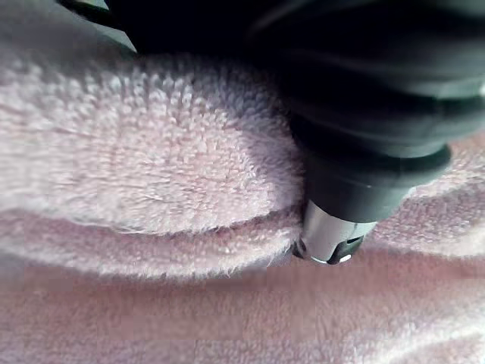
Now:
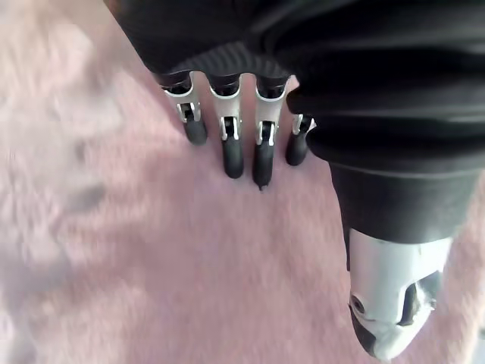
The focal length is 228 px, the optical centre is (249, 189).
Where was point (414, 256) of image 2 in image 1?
moved
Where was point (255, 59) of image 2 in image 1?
on the gripper
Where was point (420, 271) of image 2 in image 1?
moved
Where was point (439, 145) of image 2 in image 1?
on the gripper
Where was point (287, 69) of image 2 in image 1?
on the gripper
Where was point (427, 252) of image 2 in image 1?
moved
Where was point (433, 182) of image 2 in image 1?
moved
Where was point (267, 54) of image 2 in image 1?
on the gripper
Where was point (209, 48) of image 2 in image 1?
on the gripper
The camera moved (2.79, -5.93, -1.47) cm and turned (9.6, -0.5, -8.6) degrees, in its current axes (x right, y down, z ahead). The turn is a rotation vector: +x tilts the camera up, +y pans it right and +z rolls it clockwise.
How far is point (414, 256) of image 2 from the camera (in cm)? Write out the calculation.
In image 1: it moved, so can't triangulate
Estimated depth ≈ 6.2 cm
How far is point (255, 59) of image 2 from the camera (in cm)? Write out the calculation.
In image 1: it moves with the camera, so can't triangulate
Estimated depth ≈ 7.9 cm
